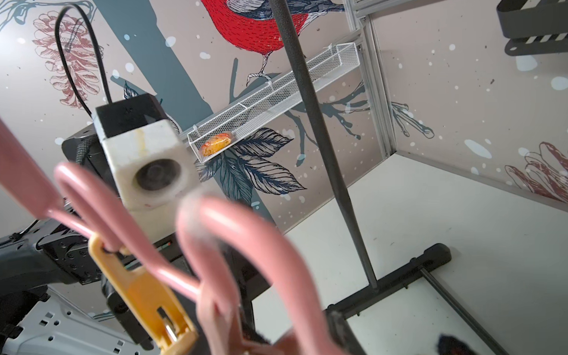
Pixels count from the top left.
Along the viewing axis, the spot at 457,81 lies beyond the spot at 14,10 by 154 millimeters.
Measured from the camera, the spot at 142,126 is 114 millimeters away.
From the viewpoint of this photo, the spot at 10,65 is 460 millimeters away.
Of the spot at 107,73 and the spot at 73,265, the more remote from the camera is the spot at 107,73.
